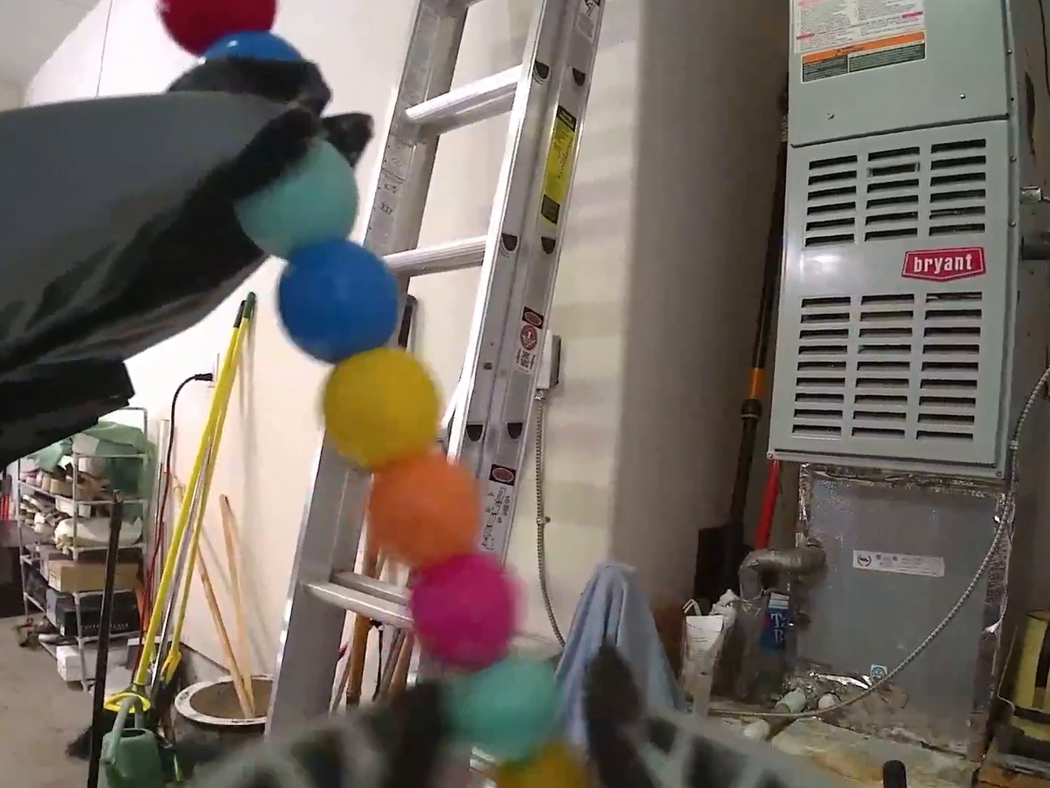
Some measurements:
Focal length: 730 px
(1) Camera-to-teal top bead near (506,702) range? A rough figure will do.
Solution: 4in
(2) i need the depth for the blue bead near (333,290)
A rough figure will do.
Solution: 4in
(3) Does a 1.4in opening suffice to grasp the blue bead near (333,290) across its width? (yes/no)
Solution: Yes
